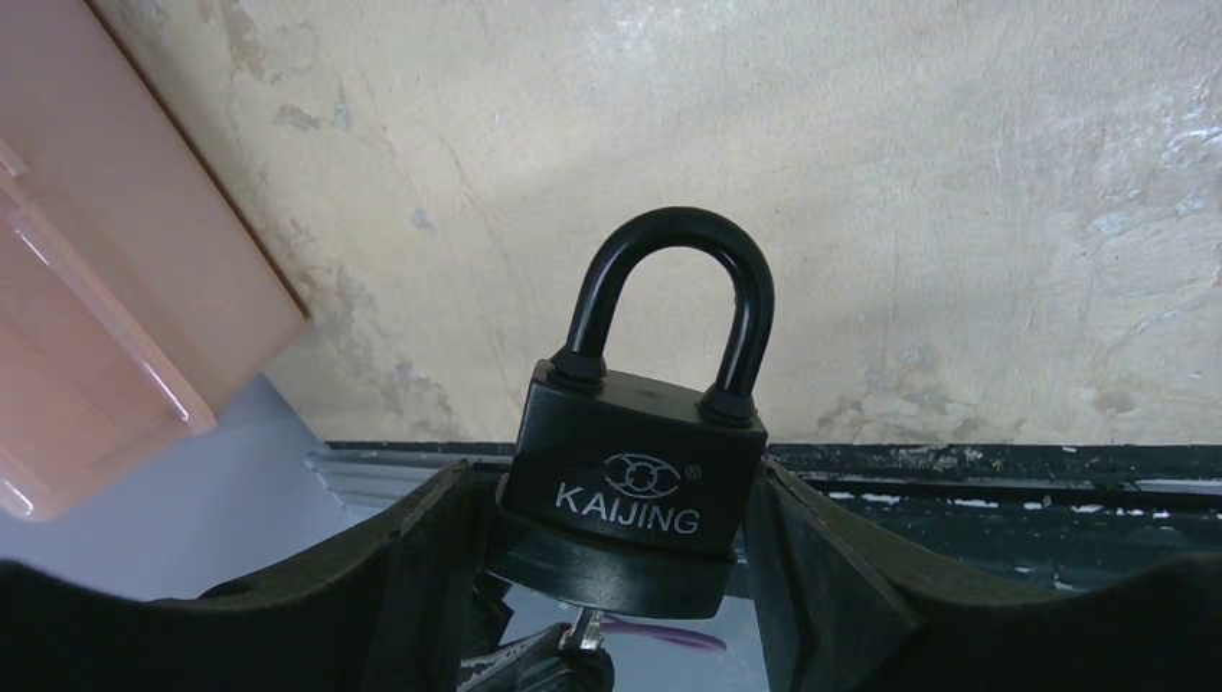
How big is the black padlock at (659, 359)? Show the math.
Actual size ≈ 8.6 cm
Edge pixels: (595, 607), (699, 209)
Size in pixels = √((699 - 595)² + (607 - 209)²) = 411 px
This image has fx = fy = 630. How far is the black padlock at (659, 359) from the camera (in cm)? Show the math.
Depth = focal length × actual size / size in pixels = 630 × 8.6 / 411 = 13.2 cm
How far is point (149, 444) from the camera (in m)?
0.404
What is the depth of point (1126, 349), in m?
0.237
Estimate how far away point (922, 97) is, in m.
0.217
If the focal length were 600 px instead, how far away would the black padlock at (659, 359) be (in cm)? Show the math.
Depth = focal length × actual size / size in pixels = 600 × 8.6 / 411 = 12.6 cm
